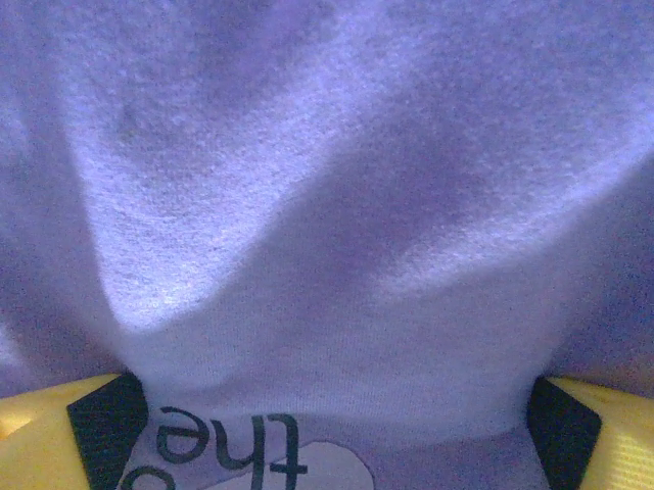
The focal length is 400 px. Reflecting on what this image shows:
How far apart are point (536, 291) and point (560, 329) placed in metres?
0.013

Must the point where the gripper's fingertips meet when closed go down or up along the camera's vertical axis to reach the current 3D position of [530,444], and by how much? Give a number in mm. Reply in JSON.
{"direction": "down", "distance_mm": 18}

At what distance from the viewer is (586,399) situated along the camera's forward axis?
76mm

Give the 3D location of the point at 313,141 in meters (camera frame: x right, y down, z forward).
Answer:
(-0.002, -0.019, 0.072)

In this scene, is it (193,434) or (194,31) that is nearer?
(194,31)

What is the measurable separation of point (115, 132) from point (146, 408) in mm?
65

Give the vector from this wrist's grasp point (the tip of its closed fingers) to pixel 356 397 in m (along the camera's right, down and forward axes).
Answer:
(0.005, 0.005, -0.005)

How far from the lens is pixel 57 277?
8.7cm

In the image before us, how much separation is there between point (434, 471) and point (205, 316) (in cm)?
6.7

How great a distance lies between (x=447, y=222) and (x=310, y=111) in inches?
1.29

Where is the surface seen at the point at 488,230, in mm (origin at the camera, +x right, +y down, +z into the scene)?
(30, -3, 74)

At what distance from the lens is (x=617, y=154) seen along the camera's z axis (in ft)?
0.230

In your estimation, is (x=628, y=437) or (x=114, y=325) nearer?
(x=628, y=437)

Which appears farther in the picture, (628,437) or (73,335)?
(73,335)

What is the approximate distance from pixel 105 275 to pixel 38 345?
2.9 centimetres

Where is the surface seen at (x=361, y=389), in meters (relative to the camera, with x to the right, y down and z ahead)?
(0.008, 0.032, 0.089)

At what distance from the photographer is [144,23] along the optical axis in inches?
2.68

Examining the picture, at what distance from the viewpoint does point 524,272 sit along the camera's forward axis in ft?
0.251

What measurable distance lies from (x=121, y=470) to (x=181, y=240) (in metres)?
0.053

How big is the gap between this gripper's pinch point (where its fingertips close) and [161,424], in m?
0.044

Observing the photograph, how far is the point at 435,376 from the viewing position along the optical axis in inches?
3.42

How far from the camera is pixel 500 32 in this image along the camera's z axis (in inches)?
2.59

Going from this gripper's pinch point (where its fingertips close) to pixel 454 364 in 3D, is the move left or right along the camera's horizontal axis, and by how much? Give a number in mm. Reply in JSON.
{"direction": "right", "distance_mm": 26}

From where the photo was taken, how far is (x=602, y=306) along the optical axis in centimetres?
8.3

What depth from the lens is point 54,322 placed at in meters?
0.091
